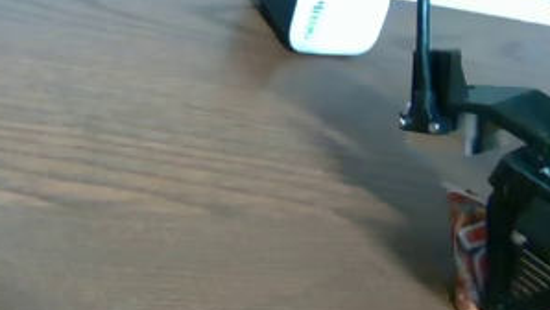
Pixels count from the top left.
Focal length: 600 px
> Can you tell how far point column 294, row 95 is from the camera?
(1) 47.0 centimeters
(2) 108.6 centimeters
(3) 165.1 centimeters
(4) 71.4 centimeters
1
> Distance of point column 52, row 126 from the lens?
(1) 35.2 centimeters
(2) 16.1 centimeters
1
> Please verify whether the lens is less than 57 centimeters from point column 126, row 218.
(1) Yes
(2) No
1
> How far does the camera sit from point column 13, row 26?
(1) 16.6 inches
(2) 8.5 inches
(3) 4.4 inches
1
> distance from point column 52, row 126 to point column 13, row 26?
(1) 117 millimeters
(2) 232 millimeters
1
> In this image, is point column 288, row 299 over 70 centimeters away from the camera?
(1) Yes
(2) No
2
